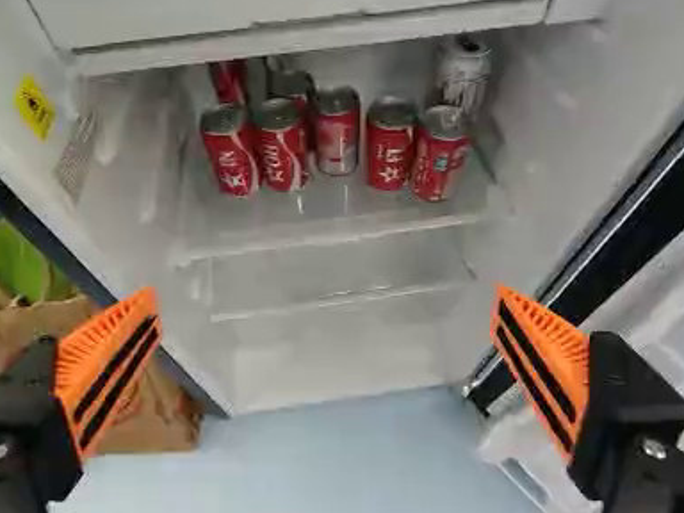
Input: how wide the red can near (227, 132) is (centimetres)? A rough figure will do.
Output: Close to 5 centimetres.
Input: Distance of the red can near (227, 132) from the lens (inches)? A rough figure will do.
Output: Around 18 inches.
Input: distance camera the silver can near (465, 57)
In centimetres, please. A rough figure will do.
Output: About 43 centimetres from the camera.
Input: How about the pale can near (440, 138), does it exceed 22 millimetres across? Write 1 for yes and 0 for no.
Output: 1
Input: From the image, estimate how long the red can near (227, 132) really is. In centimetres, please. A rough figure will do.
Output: around 11 centimetres
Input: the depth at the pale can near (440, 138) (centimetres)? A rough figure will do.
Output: Its depth is about 43 centimetres.
